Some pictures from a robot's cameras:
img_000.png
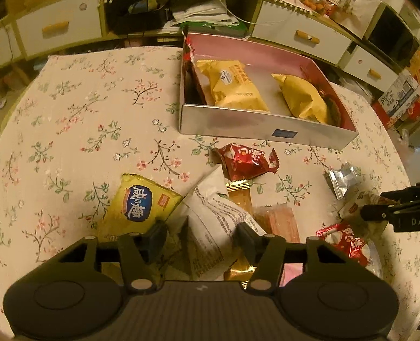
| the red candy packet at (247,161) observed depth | 19 cm |
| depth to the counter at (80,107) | 22 cm |
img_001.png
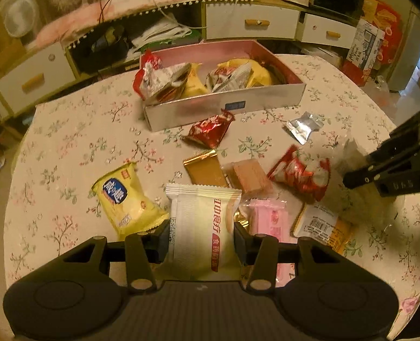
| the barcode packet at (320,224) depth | 19 cm |
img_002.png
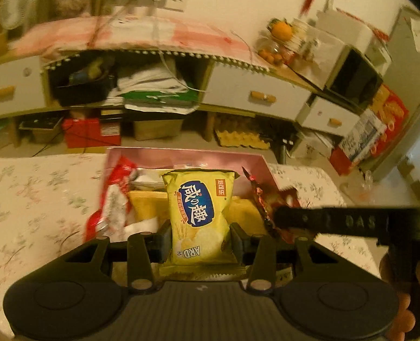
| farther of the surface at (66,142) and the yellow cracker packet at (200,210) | The surface at (66,142) |
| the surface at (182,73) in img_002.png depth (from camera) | 71 cm |
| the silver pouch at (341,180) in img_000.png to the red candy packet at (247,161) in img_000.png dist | 14 cm |
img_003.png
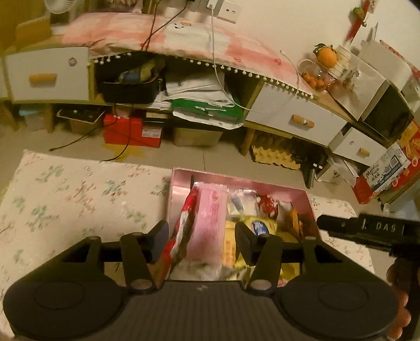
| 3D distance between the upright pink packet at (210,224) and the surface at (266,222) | 9 cm |
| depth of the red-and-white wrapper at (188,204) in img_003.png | 24 cm |
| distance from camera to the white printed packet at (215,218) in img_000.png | 13 cm |
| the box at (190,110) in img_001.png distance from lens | 27 cm |
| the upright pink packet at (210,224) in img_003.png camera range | 22 cm |
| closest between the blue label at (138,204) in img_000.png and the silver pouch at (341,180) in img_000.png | The blue label |
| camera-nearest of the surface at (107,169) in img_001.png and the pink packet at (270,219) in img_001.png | The pink packet at (270,219) in img_001.png |
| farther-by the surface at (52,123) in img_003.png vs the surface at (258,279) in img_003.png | 58 cm |
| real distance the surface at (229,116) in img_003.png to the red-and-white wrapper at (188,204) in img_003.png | 47 cm |
